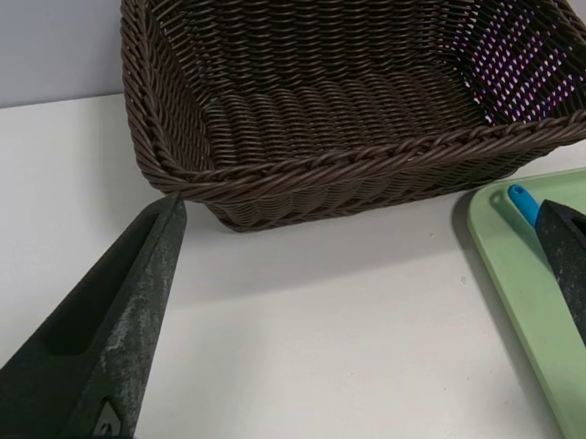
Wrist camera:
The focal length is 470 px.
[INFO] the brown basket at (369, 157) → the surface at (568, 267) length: 15.5 centimetres
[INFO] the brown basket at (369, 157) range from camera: 24.9 centimetres
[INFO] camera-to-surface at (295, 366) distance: 28.7 centimetres
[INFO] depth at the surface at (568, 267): 10.2 centimetres
